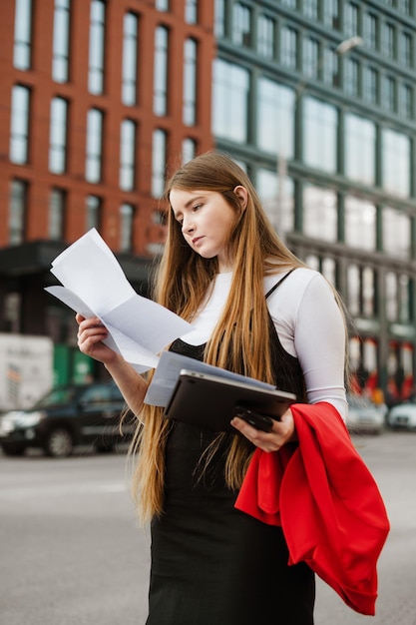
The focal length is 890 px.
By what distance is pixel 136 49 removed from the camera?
3706 cm

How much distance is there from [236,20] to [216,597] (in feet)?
143

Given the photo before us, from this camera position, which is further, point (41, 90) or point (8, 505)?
point (41, 90)

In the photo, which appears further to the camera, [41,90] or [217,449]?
[41,90]

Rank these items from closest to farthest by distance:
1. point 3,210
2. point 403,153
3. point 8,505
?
1. point 8,505
2. point 3,210
3. point 403,153

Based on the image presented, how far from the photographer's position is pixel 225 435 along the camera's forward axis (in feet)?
7.39

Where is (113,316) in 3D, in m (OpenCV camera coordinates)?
(-0.25, 0.01, 2.32)

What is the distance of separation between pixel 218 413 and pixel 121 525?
7.08 meters

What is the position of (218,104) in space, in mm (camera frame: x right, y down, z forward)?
(511, -9692, 41375)

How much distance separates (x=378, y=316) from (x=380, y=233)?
5.17 meters

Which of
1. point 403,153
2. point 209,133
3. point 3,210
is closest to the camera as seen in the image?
point 3,210

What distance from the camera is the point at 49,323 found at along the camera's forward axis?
1293 inches

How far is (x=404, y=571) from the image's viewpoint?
6754 mm

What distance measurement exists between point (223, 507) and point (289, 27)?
154 feet

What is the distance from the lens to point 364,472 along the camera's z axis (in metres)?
2.05

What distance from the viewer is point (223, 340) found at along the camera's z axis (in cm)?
229

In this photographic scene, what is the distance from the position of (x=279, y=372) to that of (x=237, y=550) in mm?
456

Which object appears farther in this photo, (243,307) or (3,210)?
(3,210)

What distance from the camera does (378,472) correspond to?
14.5 metres

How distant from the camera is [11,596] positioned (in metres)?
5.75

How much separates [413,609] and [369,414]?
25041 millimetres

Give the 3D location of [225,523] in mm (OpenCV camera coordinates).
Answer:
(44, 519, 2184)

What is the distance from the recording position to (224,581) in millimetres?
2145
